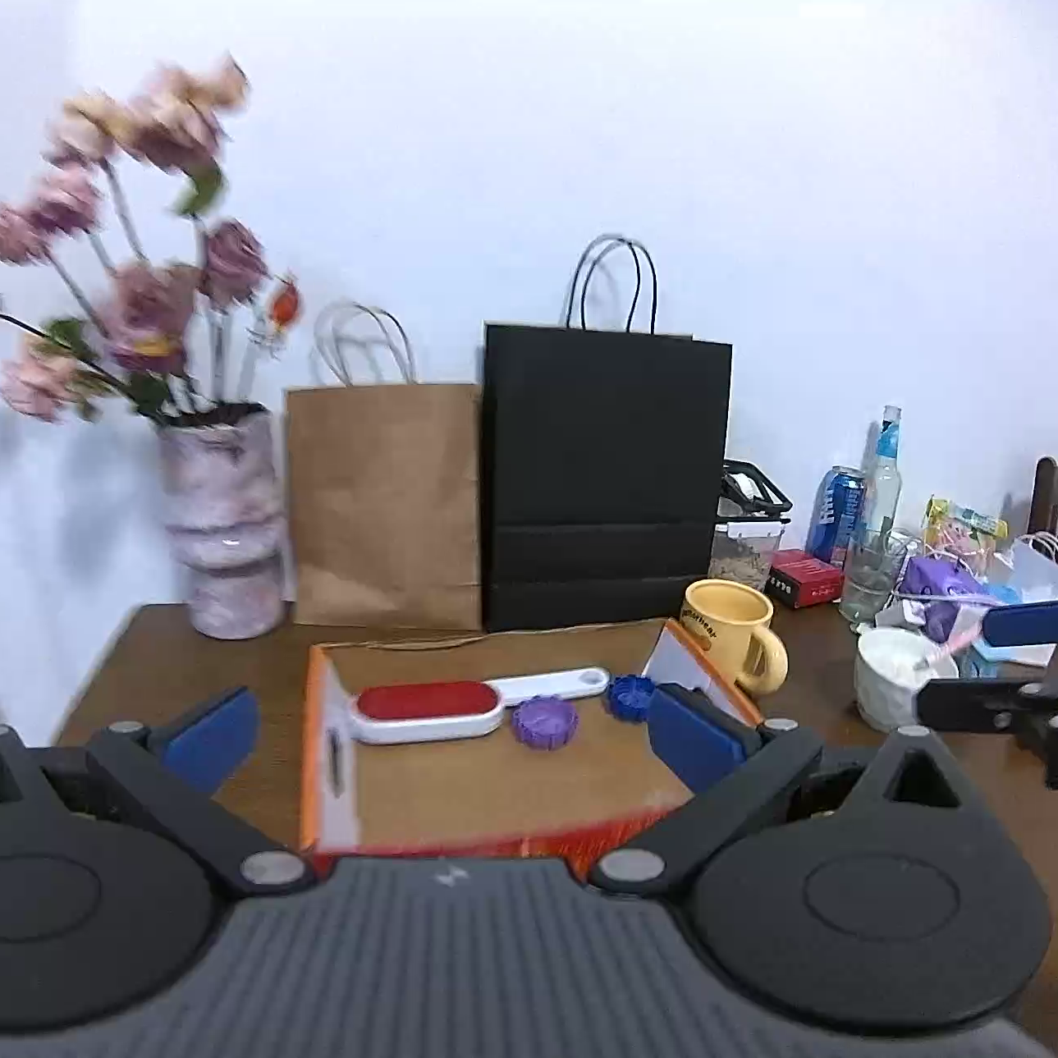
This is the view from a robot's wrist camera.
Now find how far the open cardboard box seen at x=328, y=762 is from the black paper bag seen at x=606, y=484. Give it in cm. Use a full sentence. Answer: The 3D distance between the black paper bag seen at x=606, y=484 and the open cardboard box seen at x=328, y=762 comes to 38.3 centimeters.
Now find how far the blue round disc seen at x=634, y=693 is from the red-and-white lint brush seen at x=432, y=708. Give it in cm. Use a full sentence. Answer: The 3D distance between the red-and-white lint brush seen at x=432, y=708 and the blue round disc seen at x=634, y=693 comes to 18.2 centimeters.
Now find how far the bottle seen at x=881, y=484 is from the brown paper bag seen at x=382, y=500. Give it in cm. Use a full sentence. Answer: The 3D distance between the brown paper bag seen at x=382, y=500 and the bottle seen at x=881, y=484 comes to 68.2 centimeters.
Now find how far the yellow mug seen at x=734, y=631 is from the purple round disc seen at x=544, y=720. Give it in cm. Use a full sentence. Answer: The 3D distance between the purple round disc seen at x=544, y=720 and the yellow mug seen at x=734, y=631 comes to 20.6 centimeters.
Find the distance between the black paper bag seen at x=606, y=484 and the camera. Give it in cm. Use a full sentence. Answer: The black paper bag seen at x=606, y=484 sits 61.0 centimeters from the camera.
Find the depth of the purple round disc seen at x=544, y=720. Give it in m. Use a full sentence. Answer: The purple round disc seen at x=544, y=720 is at a depth of 0.495 meters.
